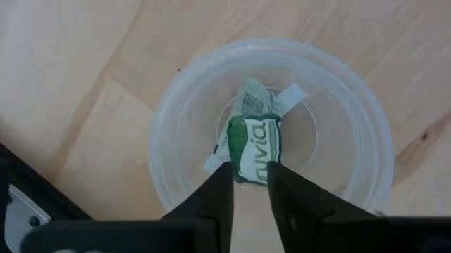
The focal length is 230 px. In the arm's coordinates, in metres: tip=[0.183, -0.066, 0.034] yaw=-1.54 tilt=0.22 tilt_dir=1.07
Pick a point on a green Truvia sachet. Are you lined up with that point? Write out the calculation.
Green Truvia sachet: pixel (252, 129)
Spot straight below the gripper: (250, 160)
Error right in the image ~ 0.000 m
Error up in the image ~ 0.016 m
Image right, in the arm's axes = (cos(yaw), sin(yaw)) = (cos(-1.54), sin(-1.54)) = (0.031, -1.000)
Image up, in the arm's axes = (-sin(yaw), cos(yaw)) = (1.000, 0.031)
Move = error right * image right + error up * image up = 0.000 * (0.031, -1.000) + 0.016 * (1.000, 0.031) = (0.016, 0.000) m
Target = tip + move = (0.183, -0.066) + (0.016, 0.000) = (0.199, -0.066) m
Length of the move = sqrt(0.016**2 + 0.000**2) = 0.016 m
Lined up (within 0.02 m)? 0.016 < 0.02, so yes
